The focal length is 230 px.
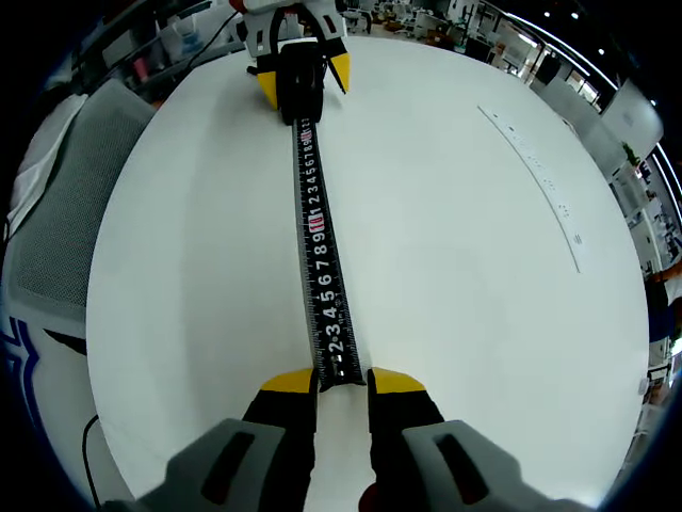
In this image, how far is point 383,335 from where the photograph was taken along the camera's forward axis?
137mm

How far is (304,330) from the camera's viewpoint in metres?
0.136

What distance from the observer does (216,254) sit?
150 millimetres

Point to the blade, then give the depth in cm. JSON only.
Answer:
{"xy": [317, 240], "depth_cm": 14.5}

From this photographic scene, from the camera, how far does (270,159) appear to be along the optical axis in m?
0.184

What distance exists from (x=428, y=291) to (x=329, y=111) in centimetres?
21.7

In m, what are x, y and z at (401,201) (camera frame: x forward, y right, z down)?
(0.172, 0.045, -0.050)

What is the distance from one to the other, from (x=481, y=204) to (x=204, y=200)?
25.2cm

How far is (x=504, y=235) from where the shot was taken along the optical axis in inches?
6.63

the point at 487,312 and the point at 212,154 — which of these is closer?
the point at 487,312

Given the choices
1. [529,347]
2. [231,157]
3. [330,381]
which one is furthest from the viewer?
[231,157]

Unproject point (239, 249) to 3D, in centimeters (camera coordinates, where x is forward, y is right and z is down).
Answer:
(15.2, -7.7, -1.1)

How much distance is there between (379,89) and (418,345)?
12.48 inches

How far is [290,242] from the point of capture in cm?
15.5

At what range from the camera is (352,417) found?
117 mm

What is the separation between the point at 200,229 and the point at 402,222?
0.161 metres

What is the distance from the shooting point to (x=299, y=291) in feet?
0.472
